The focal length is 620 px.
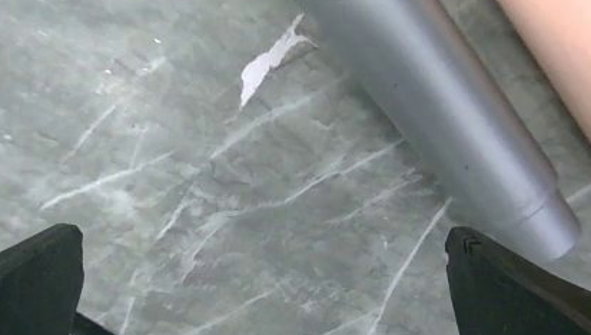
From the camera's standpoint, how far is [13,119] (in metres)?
0.213

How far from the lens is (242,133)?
0.213m

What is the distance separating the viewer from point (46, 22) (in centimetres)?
20.2

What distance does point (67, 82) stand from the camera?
0.684ft

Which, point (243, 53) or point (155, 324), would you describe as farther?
point (155, 324)

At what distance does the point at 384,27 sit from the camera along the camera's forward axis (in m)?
0.171

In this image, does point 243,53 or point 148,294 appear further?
point 148,294

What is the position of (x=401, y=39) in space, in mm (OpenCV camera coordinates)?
(29, -35, 172)

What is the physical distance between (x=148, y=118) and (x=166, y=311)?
0.075 meters

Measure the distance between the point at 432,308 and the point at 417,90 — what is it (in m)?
0.094

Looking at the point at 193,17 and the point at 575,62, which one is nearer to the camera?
the point at 575,62

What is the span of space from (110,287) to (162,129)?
65 mm

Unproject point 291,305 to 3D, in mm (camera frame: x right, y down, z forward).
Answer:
(-2, 52, 234)

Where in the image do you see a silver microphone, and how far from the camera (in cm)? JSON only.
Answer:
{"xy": [381, 19], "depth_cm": 17.0}

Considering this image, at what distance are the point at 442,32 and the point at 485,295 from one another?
8.3 cm

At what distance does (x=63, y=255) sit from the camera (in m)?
0.136

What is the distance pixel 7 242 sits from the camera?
0.227 meters

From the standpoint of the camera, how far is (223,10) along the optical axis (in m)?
0.201
